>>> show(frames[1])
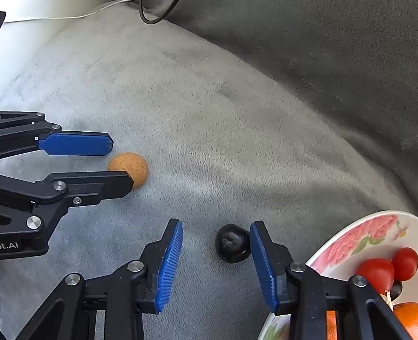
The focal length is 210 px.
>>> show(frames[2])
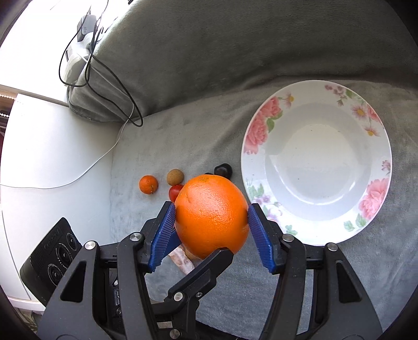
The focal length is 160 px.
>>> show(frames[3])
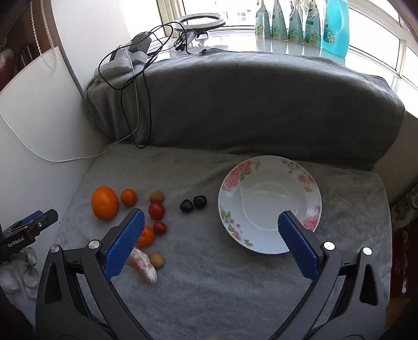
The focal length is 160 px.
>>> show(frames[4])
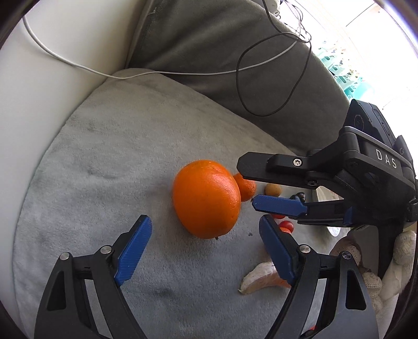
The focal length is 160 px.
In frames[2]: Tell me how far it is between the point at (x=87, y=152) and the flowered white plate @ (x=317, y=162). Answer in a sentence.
Taking depth into account, the point at (x=87, y=152) and the flowered white plate @ (x=317, y=162) are 534 mm apart.
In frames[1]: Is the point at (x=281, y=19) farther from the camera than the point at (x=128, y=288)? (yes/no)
Yes.
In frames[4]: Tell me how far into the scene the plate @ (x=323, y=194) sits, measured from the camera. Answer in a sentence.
Relative to the camera, the plate @ (x=323, y=194) sits at a depth of 347 mm.
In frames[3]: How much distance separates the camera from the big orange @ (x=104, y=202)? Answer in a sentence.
The big orange @ (x=104, y=202) has a depth from the camera of 278 mm.
